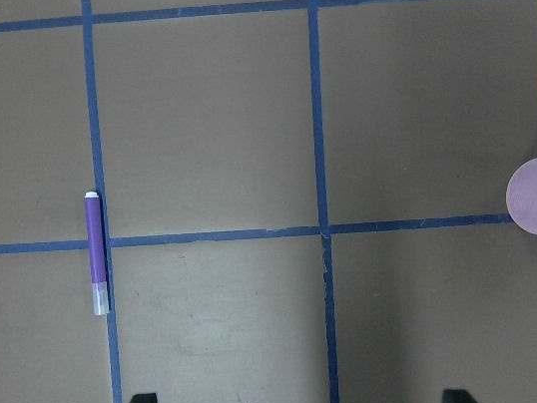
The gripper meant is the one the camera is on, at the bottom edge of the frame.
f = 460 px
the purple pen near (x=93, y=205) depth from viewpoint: 496mm
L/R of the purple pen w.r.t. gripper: Left
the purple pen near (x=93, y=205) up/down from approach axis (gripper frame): Up 50mm
